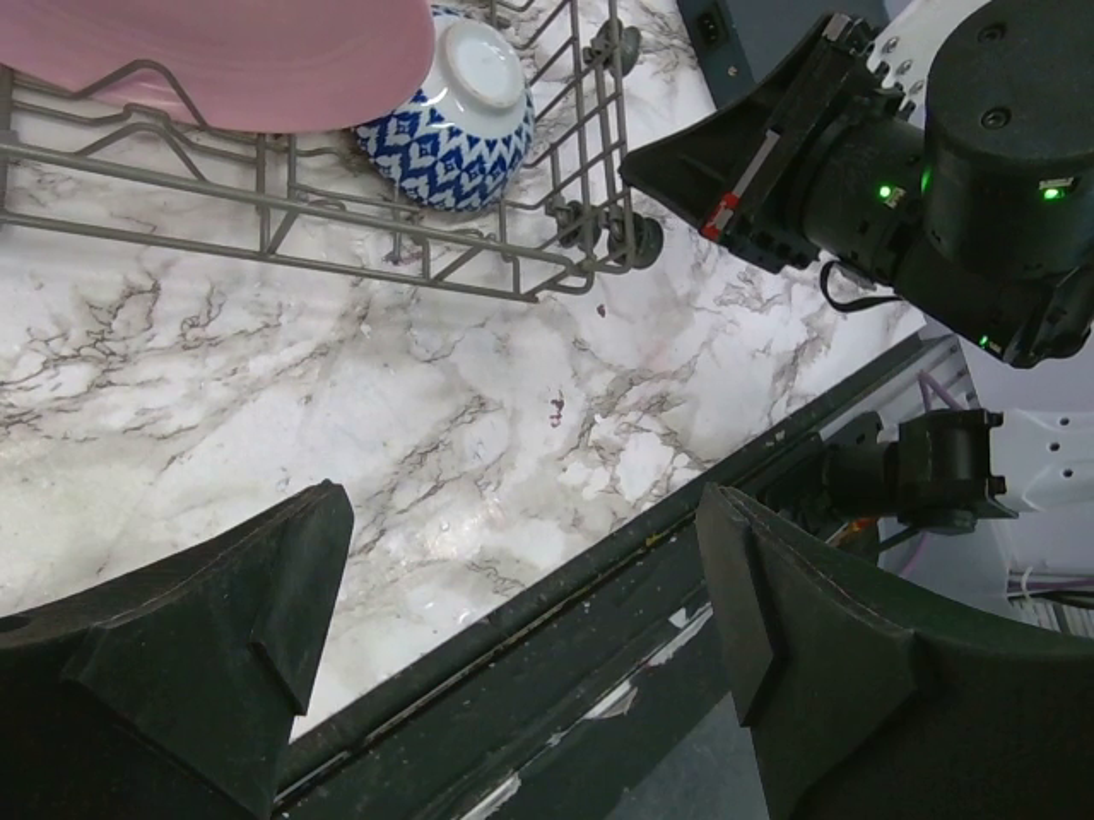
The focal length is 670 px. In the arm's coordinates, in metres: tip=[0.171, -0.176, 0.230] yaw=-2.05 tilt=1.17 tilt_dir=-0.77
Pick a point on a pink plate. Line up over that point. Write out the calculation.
Pink plate: pixel (270, 67)
Spot straight below the gripper: (281, 531)
Offset right in the picture ≈ -0.032 m
Offset up in the picture ≈ 0.219 m
Picture right, in the arm's axes = (cos(yaw), sin(yaw)) = (cos(-2.05), sin(-2.05)) = (-0.461, -0.887)
Picture up, in the arm's axes = (-sin(yaw), cos(yaw)) = (0.887, -0.461)
Move = offset right * picture right + offset up * picture up = -0.032 * (-0.461, -0.887) + 0.219 * (0.887, -0.461) = (0.209, -0.073) m
Target = tip + move = (0.171, -0.176) + (0.209, -0.073) = (0.380, -0.249) m
Distance to move = sqrt(0.209^2 + (-0.073)^2) = 0.221 m
Lined up already (within 0.02 m)? 0.221 >= 0.02, so no
